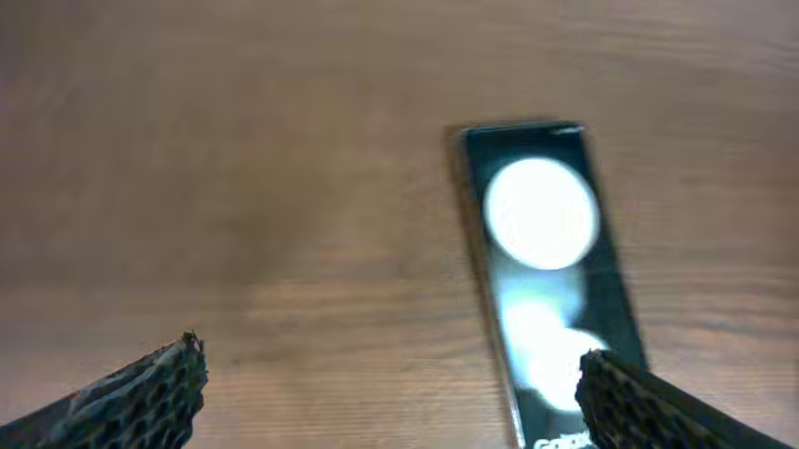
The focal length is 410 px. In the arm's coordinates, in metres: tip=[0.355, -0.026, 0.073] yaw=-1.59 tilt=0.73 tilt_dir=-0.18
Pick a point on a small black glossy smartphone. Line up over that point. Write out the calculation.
Small black glossy smartphone: at (547, 270)
Spot straight below the gripper: (370, 354)
Offset right in the image: about 0.084 m
Offset up in the image: about 0.040 m
Image right, in the arm's axes = (cos(yaw), sin(yaw)) = (cos(-1.59), sin(-1.59)) = (-0.019, -1.000)
Image up, in the arm's axes = (-sin(yaw), cos(yaw)) = (1.000, -0.019)
Move = offset right * image right + offset up * image up = 0.084 * (-0.019, -1.000) + 0.040 * (1.000, -0.019) = (0.038, -0.085) m
Target = tip + move = (0.355, -0.026) + (0.038, -0.085) = (0.393, -0.111) m
Distance to move = sqrt(0.038^2 + (-0.085)^2) = 0.093 m
Already lined up (within 0.02 m)? 0.093 >= 0.02, so no
